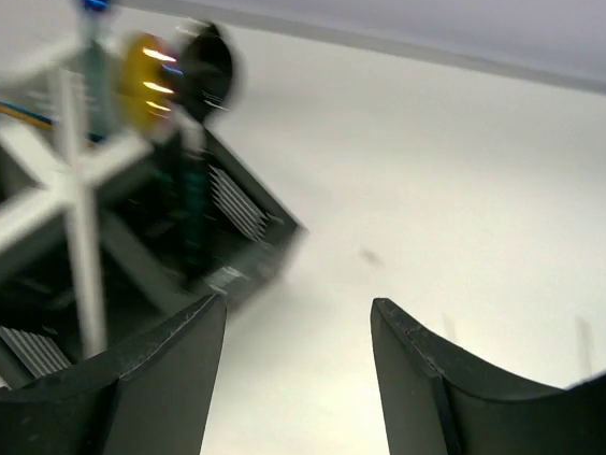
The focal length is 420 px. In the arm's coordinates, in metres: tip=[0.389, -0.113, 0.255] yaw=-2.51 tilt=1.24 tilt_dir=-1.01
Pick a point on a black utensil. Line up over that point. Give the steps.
Black utensil: at (204, 68)
Going straight down, the gripper lands at: (252, 367)
Offset right in the image ≈ -0.046 m
Offset up in the image ≈ 0.135 m
Image right, in the arm's axes = (cos(yaw), sin(yaw)) = (cos(-2.51), sin(-2.51)) = (-0.807, -0.590)
Image up, in the arm's axes = (-sin(yaw), cos(yaw)) = (0.590, -0.807)
Move = offset right × image right + offset up × image up = -0.046 × (-0.807, -0.590) + 0.135 × (0.590, -0.807) = (0.117, -0.082) m
Goal = tip + move = (0.389, -0.113) + (0.117, -0.082) = (0.506, -0.195) m
Length of the move = √(0.117² + (-0.082)²) = 0.143 m
Lined up before the move (within 0.02 m)? 0.143 ≥ 0.02, so no
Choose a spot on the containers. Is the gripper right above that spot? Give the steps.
Containers: at (242, 221)
Going straight down, the gripper lands at: (252, 367)
Offset right in the image ≈ -0.020 m
Offset up in the image ≈ 0.091 m
Image right, in the arm's axes = (cos(yaw), sin(yaw)) = (cos(-2.51), sin(-2.51)) = (-0.807, -0.590)
Image up, in the arm's axes = (-sin(yaw), cos(yaw)) = (0.590, -0.807)
Move = offset right × image right + offset up × image up = -0.020 × (-0.807, -0.590) + 0.091 × (0.590, -0.807) = (0.070, -0.062) m
Goal = tip + move = (0.389, -0.113) + (0.070, -0.062) = (0.459, -0.175) m
Length of the move = √(0.070² + (-0.062)²) = 0.094 m
Lined up (within 0.02 m)? 0.094 ≥ 0.02, so no
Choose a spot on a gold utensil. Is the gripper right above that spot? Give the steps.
Gold utensil: at (145, 73)
Going straight down, the gripper lands at: (252, 367)
Offset right in the image ≈ -0.076 m
Offset up in the image ≈ 0.127 m
Image right, in the arm's axes = (cos(yaw), sin(yaw)) = (cos(-2.51), sin(-2.51)) = (-0.807, -0.590)
Image up, in the arm's axes = (-sin(yaw), cos(yaw)) = (0.590, -0.807)
Move = offset right × image right + offset up × image up = -0.076 × (-0.807, -0.590) + 0.127 × (0.590, -0.807) = (0.136, -0.058) m
Goal = tip + move = (0.389, -0.113) + (0.136, -0.058) = (0.525, -0.171) m
Length of the move = √(0.136² + (-0.058)²) = 0.148 m
Lined up (within 0.02 m)? 0.148 ≥ 0.02, so no
